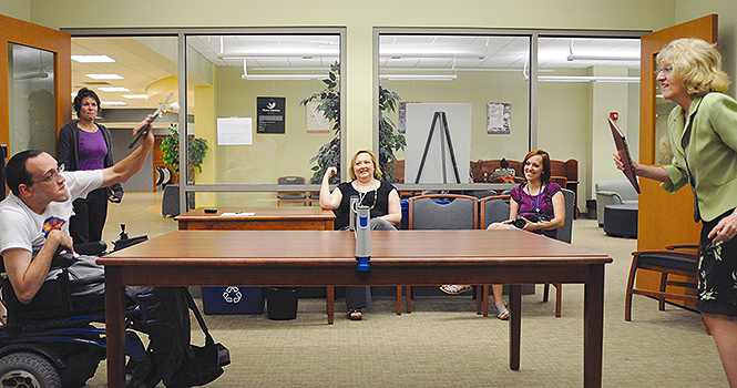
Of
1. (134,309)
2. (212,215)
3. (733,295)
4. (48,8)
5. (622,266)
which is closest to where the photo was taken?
(733,295)

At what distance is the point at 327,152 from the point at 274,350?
230 cm

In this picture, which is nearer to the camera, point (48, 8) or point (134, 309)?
point (134, 309)

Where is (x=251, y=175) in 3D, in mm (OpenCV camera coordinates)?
(-1110, -173, 5070)

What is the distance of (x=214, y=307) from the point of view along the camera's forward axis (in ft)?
13.4

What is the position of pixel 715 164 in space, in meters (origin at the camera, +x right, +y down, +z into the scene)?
(1.30, -0.11, 2.02)

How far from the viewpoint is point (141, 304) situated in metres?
2.30

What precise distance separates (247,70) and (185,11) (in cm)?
73

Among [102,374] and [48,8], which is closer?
[102,374]

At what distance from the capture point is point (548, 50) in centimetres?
934

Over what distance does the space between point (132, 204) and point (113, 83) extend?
3552 millimetres

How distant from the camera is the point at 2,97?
13.7 feet

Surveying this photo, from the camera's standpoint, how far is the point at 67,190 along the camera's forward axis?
7.93 feet

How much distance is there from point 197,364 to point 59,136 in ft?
9.46

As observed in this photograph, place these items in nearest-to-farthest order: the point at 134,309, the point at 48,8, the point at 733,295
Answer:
the point at 733,295
the point at 134,309
the point at 48,8

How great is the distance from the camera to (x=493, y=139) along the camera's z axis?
16.8 ft

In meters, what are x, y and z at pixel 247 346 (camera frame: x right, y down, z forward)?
(-0.75, 0.94, 3.32)

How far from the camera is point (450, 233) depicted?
2877 mm

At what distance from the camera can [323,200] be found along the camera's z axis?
4.43 metres

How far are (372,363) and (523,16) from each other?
3521mm

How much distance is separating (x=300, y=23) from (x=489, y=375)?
11.3ft

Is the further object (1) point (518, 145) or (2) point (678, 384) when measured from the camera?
(1) point (518, 145)

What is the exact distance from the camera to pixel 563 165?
37.5 ft
